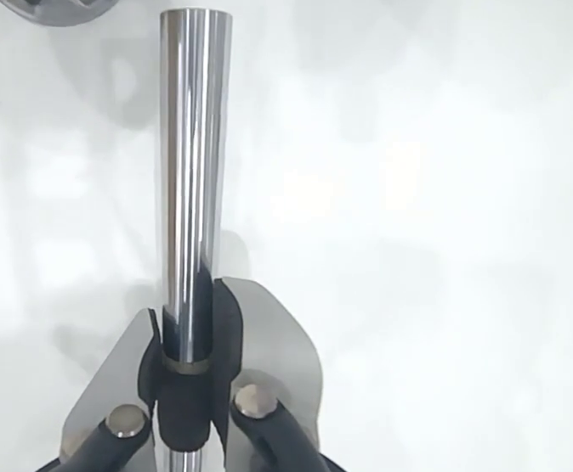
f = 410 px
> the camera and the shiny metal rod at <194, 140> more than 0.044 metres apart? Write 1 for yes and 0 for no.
1
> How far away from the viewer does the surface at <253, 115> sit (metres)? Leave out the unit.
0.130
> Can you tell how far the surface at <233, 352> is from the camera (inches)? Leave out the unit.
3.6
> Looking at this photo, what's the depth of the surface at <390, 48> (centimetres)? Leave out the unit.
13.4
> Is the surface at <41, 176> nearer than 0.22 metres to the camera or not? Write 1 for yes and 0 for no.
1
